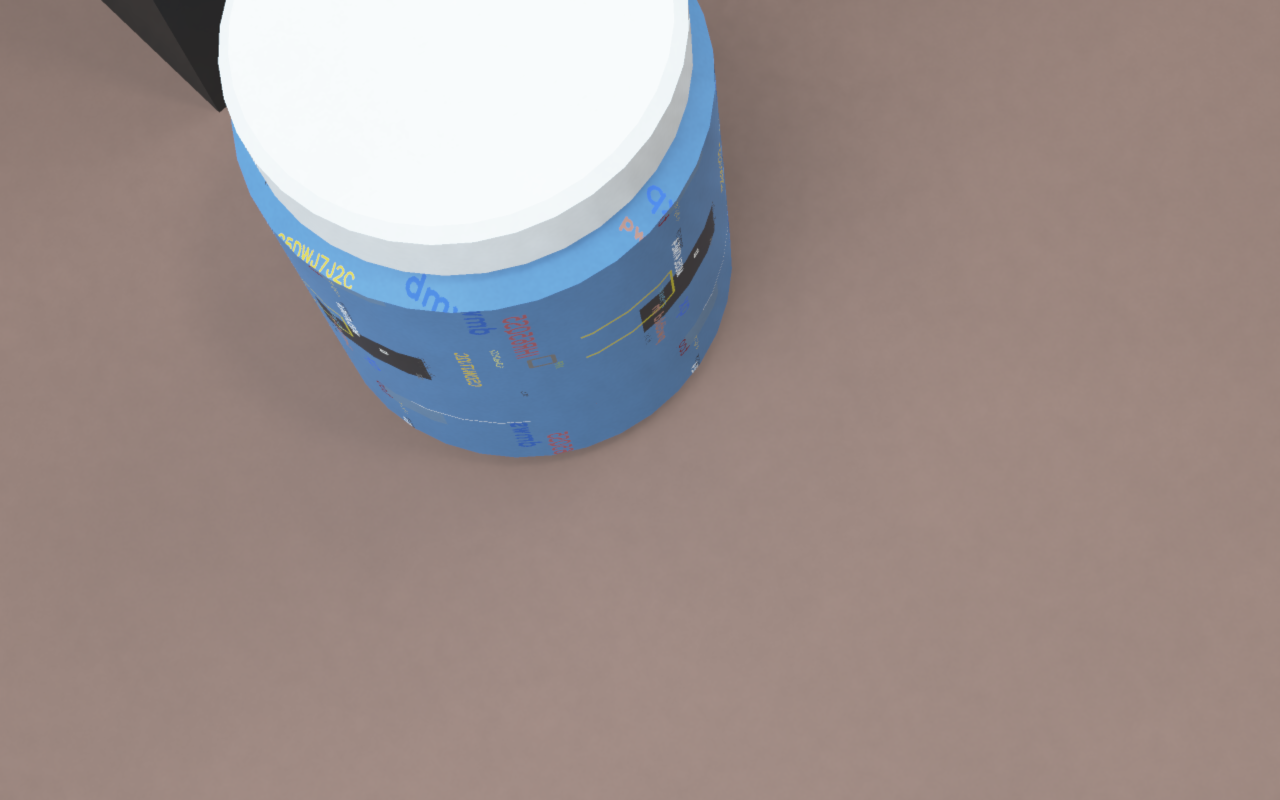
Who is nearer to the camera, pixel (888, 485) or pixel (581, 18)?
Pixel (581, 18)
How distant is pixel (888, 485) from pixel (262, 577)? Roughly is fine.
12 centimeters
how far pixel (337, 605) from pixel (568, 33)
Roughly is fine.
13 centimeters
